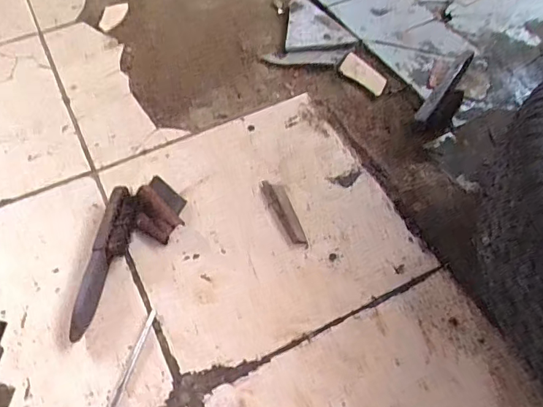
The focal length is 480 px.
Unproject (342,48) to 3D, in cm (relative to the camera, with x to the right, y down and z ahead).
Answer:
(13.8, -30.1, 92.9)

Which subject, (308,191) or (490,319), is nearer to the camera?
(490,319)

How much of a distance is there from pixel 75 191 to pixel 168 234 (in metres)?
0.18

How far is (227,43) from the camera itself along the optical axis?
37.54 inches

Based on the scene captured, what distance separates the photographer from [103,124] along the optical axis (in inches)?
32.88

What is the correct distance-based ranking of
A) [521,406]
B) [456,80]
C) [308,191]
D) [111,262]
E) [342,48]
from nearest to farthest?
[521,406] < [111,262] < [308,191] < [456,80] < [342,48]

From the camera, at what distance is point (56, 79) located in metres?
0.90

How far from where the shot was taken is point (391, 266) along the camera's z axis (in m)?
0.69

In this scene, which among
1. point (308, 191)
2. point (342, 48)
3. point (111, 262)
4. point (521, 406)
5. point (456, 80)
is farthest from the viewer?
point (342, 48)

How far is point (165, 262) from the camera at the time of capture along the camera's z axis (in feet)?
2.28

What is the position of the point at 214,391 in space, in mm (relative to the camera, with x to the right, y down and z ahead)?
(-71, 234, 594)

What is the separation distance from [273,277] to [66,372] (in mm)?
294

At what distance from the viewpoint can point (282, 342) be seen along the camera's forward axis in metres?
0.63

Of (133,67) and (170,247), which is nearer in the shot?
(170,247)

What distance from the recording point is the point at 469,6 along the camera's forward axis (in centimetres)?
101.6

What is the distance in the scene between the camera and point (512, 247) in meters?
0.54

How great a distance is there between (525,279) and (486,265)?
85mm

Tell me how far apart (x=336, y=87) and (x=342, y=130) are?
11.7cm

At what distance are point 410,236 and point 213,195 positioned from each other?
1.013 ft

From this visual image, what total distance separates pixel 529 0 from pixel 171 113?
0.80 meters

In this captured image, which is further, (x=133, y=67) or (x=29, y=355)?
(x=133, y=67)

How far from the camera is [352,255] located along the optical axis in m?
0.69

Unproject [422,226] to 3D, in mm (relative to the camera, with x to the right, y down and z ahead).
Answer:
(226, 34, 714)
